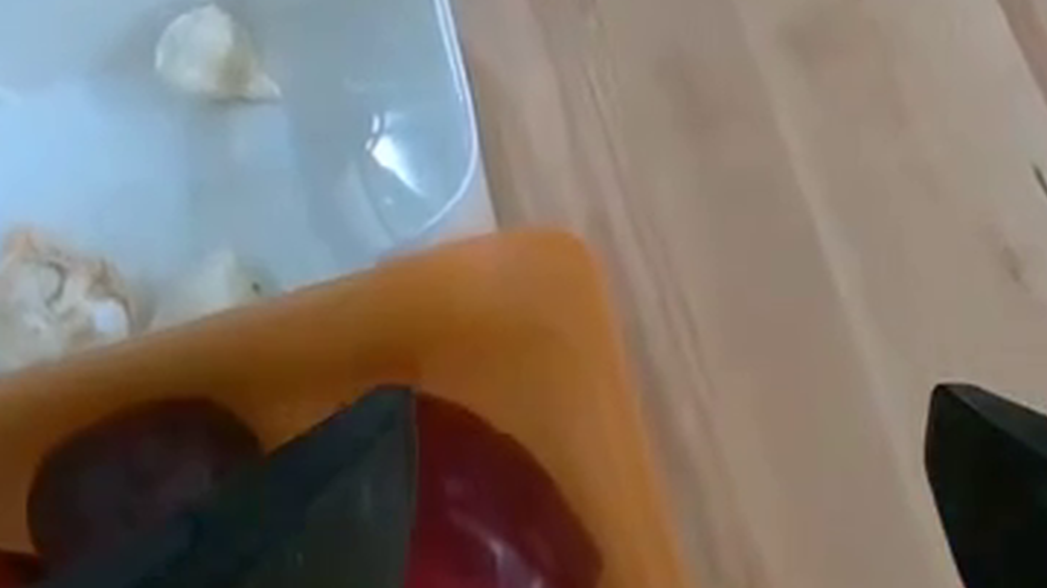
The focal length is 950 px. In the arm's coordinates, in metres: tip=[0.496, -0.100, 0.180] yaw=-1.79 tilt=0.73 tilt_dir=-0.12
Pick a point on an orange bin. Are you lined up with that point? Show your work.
Orange bin: pixel (478, 321)
Where the gripper would land if lowered vertically: (696, 547)
Gap right in the image ≈ -0.059 m
Gap up in the image ≈ 0.058 m
Image right, in the arm's axes = (cos(yaw), sin(yaw)) = (cos(-1.79), sin(-1.79)) = (-0.217, -0.976)
Image up, in the arm's axes = (-sin(yaw), cos(yaw)) = (0.976, -0.217)
Move = gap right × image right + gap up × image up = -0.059 × (-0.217, -0.976) + 0.058 × (0.976, -0.217) = (0.069, 0.045) m
Goal = tip + move = (0.496, -0.100) + (0.069, 0.045) = (0.565, -0.055) m
Distance to move = √(0.069² + 0.045²) = 0.082 m
Lined up (within 0.02 m)? 0.082 ≥ 0.02, so no
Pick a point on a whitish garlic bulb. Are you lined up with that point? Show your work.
Whitish garlic bulb: pixel (56, 301)
Where the gripper would land if lowered vertically: (696, 547)
Gap right in the image ≈ -0.182 m
Gap up in the image ≈ 0.065 m
Image right, in the arm's axes = (cos(yaw), sin(yaw)) = (cos(-1.79), sin(-1.79)) = (-0.217, -0.976)
Image up, in the arm's axes = (-sin(yaw), cos(yaw)) = (0.976, -0.217)
Move = gap right × image right + gap up × image up = -0.182 × (-0.217, -0.976) + 0.065 × (0.976, -0.217) = (0.103, 0.164) m
Goal = tip + move = (0.496, -0.100) + (0.103, 0.164) = (0.599, 0.064) m
Distance to move = √(0.103² + 0.164²) = 0.194 m
Lined up (within 0.02 m)? 0.194 ≥ 0.02, so no
